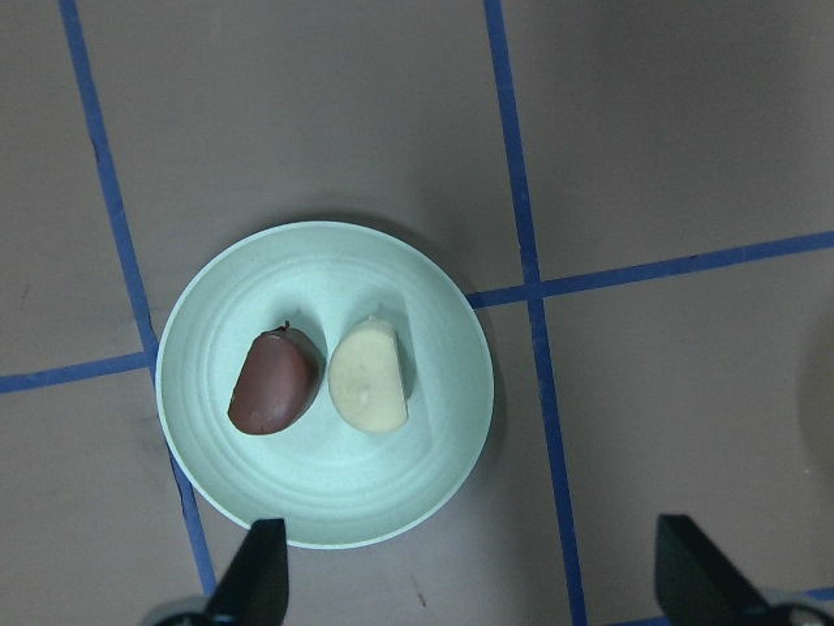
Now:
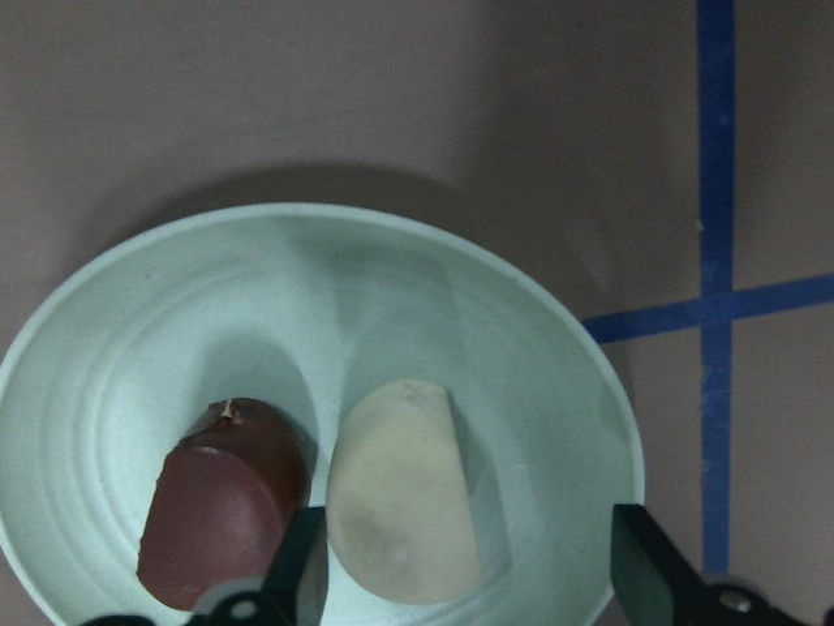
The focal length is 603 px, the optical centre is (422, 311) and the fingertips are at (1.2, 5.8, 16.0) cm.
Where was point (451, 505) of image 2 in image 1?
[390, 370]
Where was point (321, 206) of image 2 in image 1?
[334, 223]
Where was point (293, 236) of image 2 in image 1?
[321, 241]
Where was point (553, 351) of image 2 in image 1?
[447, 305]
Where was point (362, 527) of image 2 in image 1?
[345, 379]
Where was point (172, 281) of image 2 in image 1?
[262, 264]
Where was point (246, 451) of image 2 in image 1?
[291, 340]
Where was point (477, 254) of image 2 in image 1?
[406, 248]
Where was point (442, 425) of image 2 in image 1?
[389, 336]
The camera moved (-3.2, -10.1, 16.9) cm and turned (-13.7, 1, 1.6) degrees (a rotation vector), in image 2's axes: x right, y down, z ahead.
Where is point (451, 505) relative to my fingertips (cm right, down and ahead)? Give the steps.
Same point in image 1: (390, 370)
Lens distortion: small
Without the rotation = (390, 370) rotated by (13.7, -1, -1.6) degrees = (379, 226)
Shift in y = 226 - 505 = -279 px
Pixels from centre = 226 - 311 = -85 px
Depth = (focal length · move down - pixels from centre · move ahead) / shift = (603 · (-10.1) - (-85) · 16.9) / (-279) = (-6090.3 - (-1436.5)) / (-279) = -4653.8 / (-279) = 16.7 cm
Right of the camera = (x - centre x) · depth / focal length = (451 - 422) · 16.7 / 603 = 0.8 cm
Down from the camera = (y - centre y) · depth / focal length = (505 - 311) · 16.7 / 603 = 5.4 cm
Offset = (right, down, depth) - fingertips = (0.8, 5.4, 16.7) - (1.2, 5.8, 16.0) = (-0.4, -0.4, 0.7) cm
Is that point where the fingertips would close? maybe
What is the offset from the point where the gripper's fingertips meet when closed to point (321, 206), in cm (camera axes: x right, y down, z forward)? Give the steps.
Same point in image 1: (334, 223)
Lens distortion: small
Without the rotation = (334, 223) rotated by (13.7, -1, -1.6) degrees = (312, 70)
Shift in y = 70 - 206 = -136 px
Pixels from centre = 70 - 311 = -241 px
Depth = (focal length · move down - pixels from centre · move ahead) / shift = (603 · (-10.1) - (-241) · 16.9) / (-136) = (-6090.3 - (-4072.9)) / (-136) = -2017.4 / (-136) = 14.8 cm
Right of the camera = (x - centre x) · depth / focal length = (321 - 422) · 14.8 / 603 = -2.5 cm
Down from the camera = (y - centre y) · depth / focal length = (206 - 311) · 14.8 / 603 = -2.6 cm
Offset = (right, down, depth) - fingertips = (-2.5, -2.6, 14.8) - (1.2, 5.8, 16.0) = (-3.7, -8.4, -1.2) cm
Is that point where the fingertips would close? no
